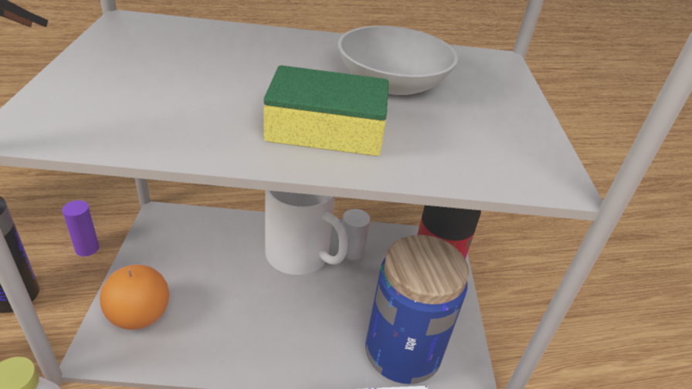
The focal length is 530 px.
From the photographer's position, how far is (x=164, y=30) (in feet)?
1.752

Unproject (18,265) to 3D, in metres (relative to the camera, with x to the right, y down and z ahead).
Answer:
(-0.345, 0.074, 0.553)

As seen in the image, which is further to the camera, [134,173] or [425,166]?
[425,166]

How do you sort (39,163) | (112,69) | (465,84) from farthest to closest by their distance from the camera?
1. (465,84)
2. (112,69)
3. (39,163)

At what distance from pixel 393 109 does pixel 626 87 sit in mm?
976

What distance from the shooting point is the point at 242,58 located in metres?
0.502

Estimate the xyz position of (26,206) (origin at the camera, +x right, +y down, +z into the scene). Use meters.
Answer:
(-0.432, 0.016, 0.711)

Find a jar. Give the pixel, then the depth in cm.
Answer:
(415, 308), 47.0 cm

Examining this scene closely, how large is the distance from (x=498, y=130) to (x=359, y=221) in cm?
25.3

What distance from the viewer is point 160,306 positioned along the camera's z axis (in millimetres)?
550

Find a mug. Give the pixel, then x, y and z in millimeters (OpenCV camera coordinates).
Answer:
(301,231), at (-51, 43, 606)

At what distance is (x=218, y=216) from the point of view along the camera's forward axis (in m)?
0.720

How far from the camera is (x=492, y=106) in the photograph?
0.474 metres

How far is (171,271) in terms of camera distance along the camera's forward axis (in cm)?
63.7

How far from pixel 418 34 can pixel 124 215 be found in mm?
463

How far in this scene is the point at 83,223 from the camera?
623mm

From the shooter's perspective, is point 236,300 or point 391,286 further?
point 236,300

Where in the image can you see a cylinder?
[356,232]

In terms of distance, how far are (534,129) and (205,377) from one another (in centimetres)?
39.6

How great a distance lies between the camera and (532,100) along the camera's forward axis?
0.491 metres
